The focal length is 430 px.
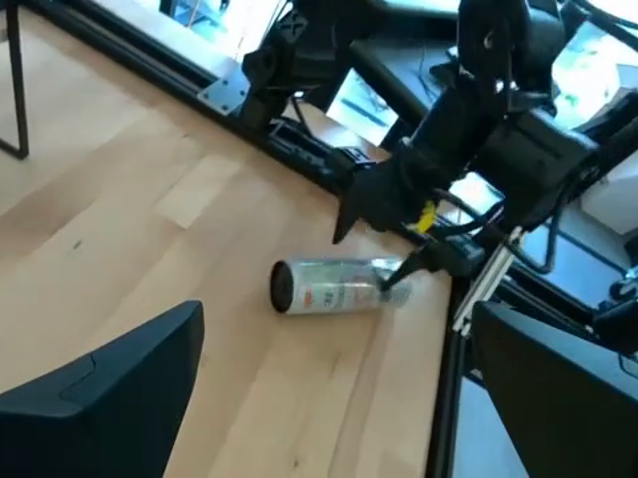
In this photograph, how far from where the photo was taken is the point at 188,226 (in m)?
0.472

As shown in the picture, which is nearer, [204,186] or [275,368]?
[275,368]

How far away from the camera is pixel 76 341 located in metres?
0.347

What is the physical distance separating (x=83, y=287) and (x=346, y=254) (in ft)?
1.009

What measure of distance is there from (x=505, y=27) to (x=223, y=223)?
1.092 feet

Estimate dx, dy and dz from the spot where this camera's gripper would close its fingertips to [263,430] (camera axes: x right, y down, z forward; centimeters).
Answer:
(-5.3, 14.9, 26.4)

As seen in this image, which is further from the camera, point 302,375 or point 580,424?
point 302,375

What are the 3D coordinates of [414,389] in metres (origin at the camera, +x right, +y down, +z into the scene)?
(0.103, 0.165, 0.474)

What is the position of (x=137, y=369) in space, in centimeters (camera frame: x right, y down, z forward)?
(-3.0, 2.2, 7.0)

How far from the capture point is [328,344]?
1.508ft

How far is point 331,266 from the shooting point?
1.524 ft

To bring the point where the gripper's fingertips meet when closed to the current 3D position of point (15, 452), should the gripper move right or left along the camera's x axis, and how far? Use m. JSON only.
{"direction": "left", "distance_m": 0.037}

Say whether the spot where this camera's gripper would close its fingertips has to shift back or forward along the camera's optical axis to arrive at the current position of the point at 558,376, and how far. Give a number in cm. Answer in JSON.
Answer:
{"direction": "back", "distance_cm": 3.3}

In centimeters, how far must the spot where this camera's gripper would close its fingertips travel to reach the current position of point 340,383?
35.2

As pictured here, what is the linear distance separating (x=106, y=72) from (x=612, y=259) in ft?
11.154

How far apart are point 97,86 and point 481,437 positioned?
24.65 inches

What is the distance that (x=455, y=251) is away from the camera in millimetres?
406

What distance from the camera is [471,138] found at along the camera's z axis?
14.78 inches

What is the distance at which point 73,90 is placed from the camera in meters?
0.520

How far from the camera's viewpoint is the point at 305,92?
1.809 ft

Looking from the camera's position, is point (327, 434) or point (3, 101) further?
point (3, 101)

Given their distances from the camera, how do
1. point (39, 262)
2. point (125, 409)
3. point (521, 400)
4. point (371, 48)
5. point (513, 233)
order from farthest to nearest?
point (371, 48), point (513, 233), point (39, 262), point (521, 400), point (125, 409)

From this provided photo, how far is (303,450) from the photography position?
379mm

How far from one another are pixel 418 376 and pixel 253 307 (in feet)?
0.663

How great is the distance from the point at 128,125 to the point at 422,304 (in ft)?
1.432

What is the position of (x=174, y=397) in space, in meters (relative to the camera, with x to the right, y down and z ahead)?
(-0.030, 0.032, 0.086)

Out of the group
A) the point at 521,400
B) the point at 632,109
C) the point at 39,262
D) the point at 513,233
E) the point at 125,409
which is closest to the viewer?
the point at 125,409
